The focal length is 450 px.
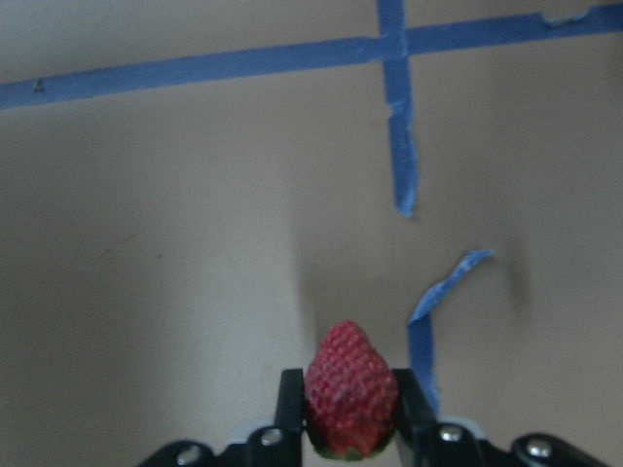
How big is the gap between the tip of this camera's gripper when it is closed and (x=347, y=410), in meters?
0.030

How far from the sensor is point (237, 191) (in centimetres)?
17.3

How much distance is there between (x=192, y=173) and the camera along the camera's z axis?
0.174m

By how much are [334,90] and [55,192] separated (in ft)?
0.380

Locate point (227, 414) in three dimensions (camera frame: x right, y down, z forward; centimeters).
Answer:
(-3.4, 7.2, 18.1)

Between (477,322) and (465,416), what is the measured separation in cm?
3.8

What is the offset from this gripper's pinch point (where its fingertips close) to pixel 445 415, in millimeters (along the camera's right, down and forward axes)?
(39, 13, 16)

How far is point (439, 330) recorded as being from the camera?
17.4cm

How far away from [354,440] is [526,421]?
3.36 inches

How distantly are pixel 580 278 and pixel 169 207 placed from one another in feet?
0.520

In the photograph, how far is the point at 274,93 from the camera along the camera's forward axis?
170 millimetres

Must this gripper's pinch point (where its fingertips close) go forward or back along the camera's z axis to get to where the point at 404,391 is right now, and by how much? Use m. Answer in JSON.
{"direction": "back", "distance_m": 0.020}

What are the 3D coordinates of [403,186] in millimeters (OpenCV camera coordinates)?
(34, -18, 170)

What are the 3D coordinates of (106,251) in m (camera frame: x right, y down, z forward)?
(-0.082, 0.006, 0.179)

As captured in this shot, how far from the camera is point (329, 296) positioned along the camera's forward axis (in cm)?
17.5

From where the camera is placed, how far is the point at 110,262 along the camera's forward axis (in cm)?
17.9

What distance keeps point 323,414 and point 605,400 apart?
0.384 ft

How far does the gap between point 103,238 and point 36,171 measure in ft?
0.123

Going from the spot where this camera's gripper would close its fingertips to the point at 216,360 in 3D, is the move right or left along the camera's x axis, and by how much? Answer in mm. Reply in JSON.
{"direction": "left", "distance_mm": 50}

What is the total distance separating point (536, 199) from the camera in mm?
168

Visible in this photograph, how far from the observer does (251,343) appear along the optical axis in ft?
0.585

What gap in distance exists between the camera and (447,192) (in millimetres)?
169
